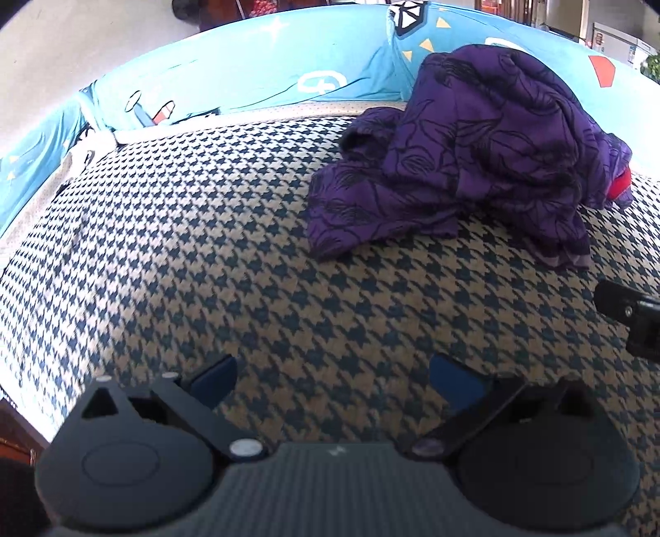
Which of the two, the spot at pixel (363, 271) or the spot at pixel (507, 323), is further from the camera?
The spot at pixel (363, 271).
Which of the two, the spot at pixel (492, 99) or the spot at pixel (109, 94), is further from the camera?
The spot at pixel (109, 94).
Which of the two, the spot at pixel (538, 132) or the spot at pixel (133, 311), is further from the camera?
The spot at pixel (133, 311).
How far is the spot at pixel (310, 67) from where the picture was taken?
38.4 centimetres.
